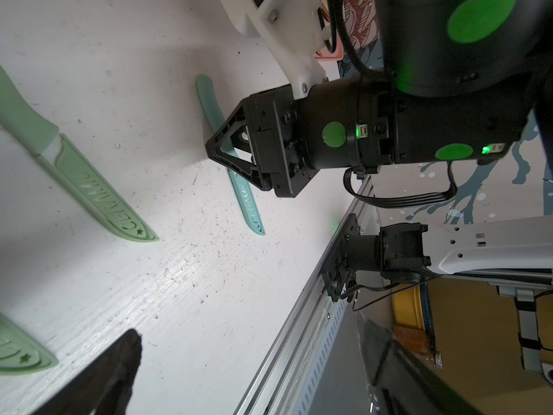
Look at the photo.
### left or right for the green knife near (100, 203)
left

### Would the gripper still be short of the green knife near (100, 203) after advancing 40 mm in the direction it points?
Yep

